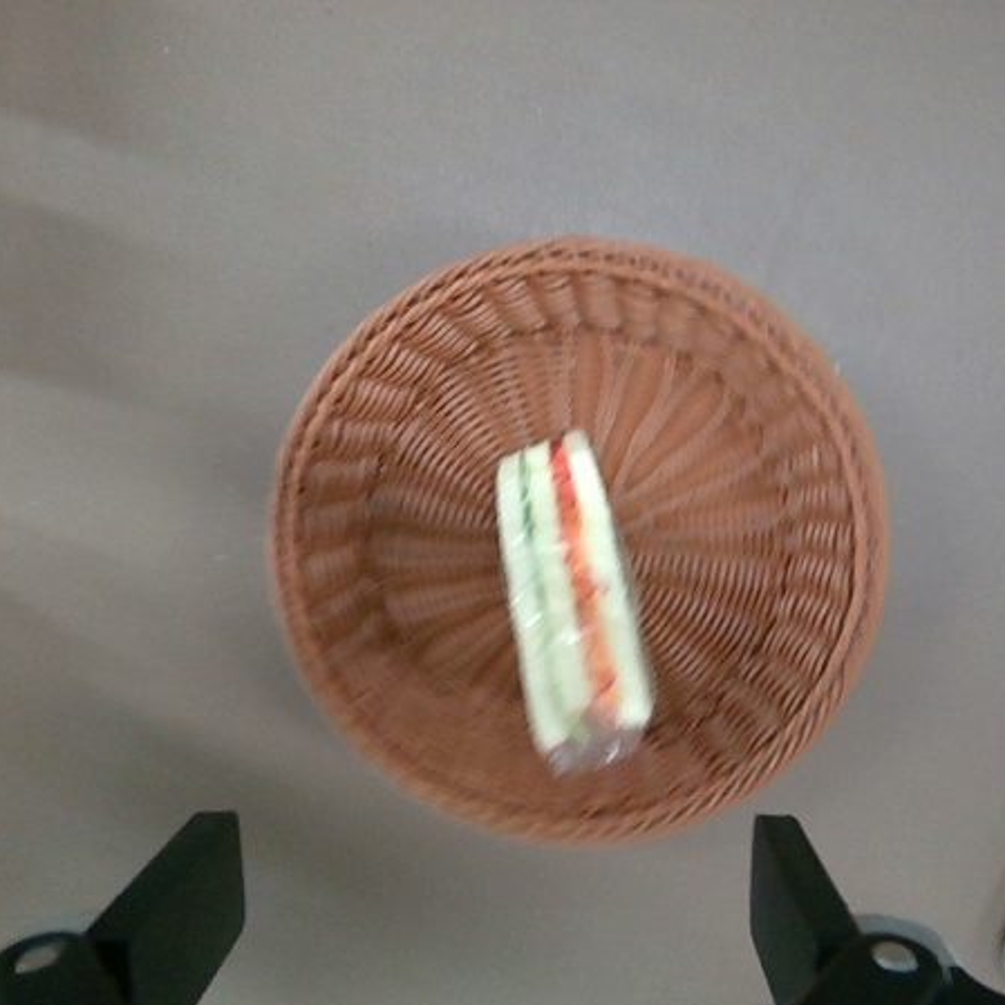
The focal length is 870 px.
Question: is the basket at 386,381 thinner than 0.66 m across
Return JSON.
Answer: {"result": true}

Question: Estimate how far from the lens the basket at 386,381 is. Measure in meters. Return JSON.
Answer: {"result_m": 0.413}

